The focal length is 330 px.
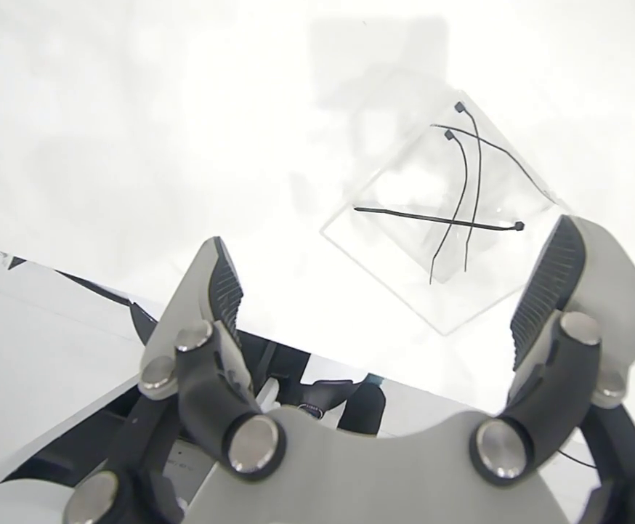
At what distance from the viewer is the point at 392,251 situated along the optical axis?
0.21 m

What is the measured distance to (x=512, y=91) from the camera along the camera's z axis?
13.3cm

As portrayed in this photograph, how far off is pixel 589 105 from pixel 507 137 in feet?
0.13

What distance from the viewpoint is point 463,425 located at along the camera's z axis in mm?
62

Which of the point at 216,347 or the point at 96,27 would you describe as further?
the point at 96,27

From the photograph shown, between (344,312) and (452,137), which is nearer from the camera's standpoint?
(452,137)

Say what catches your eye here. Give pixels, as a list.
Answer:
- clear square sheet [394, 279]

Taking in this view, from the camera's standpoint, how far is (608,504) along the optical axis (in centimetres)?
6.3

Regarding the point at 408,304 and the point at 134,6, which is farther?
the point at 408,304

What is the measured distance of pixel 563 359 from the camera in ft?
0.22

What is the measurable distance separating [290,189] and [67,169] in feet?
0.51

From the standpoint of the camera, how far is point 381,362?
27.0 centimetres

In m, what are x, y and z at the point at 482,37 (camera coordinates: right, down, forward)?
(0.076, -0.104, 0.125)

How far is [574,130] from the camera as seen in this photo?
13.3 cm

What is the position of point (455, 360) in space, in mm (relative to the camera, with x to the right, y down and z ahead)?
(108, 75, 246)

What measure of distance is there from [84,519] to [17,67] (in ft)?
0.82

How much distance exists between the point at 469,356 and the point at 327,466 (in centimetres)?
21.5

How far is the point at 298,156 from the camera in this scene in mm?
190
